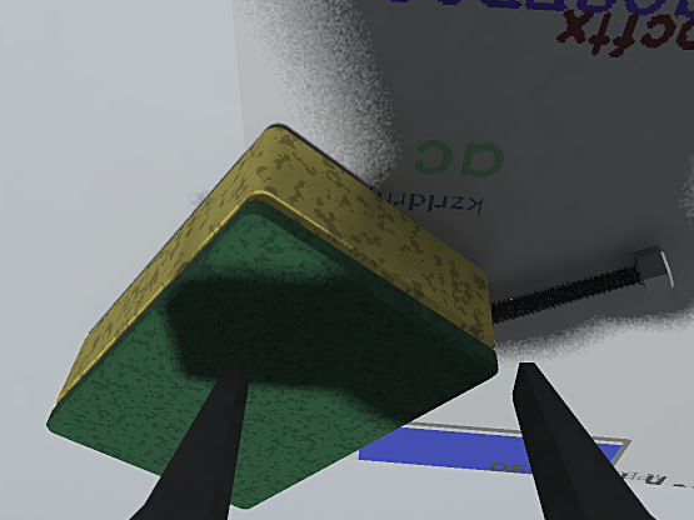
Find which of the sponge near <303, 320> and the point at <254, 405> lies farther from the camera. For the sponge near <303, 320> versus the point at <254, 405>, the deeper object is the point at <254, 405>.
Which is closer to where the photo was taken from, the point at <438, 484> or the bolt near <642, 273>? Between the point at <438, 484> and the bolt near <642, 273>, the lens is nearest to the bolt near <642, 273>.
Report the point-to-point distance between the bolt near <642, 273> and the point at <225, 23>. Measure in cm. Straight-line distance, the bolt near <642, 273> to the point at <225, 23>: 10.6 cm.
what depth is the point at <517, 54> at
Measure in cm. The point at <517, 54> is at a depth of 12.0 cm.
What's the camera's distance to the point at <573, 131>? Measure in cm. Judging by eye, the point at <573, 131> is 13.0 cm from the camera.
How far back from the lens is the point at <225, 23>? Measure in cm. The distance between the camera and the point at <225, 23> comes out to 12.0 cm.
